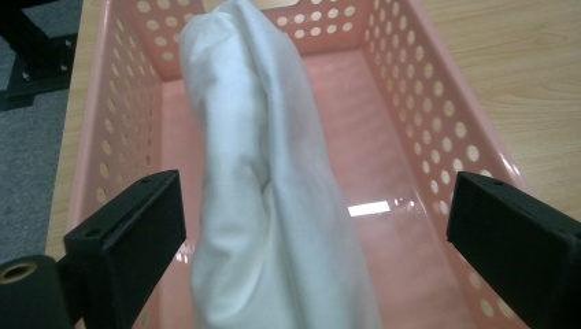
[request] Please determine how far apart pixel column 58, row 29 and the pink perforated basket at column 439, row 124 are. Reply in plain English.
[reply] Best guess: 162.5 centimetres.
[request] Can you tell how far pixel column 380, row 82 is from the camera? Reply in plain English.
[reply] 25.6 centimetres.
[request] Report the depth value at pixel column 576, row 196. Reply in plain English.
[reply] The depth is 21.8 centimetres.
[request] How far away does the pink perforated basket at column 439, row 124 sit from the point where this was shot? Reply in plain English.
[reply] Estimated at 18.3 centimetres.
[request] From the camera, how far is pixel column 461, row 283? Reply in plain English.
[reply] Roughly 18.7 centimetres.
